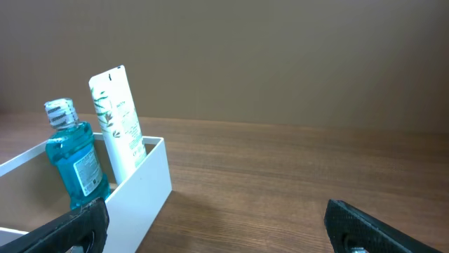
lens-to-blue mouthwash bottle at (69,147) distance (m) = 0.287
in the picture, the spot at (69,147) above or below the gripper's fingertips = above
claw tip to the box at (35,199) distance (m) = 0.378
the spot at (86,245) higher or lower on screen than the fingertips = lower
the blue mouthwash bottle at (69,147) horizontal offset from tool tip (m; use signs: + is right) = -0.196
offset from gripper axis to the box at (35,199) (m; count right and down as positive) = -0.282, 0.169
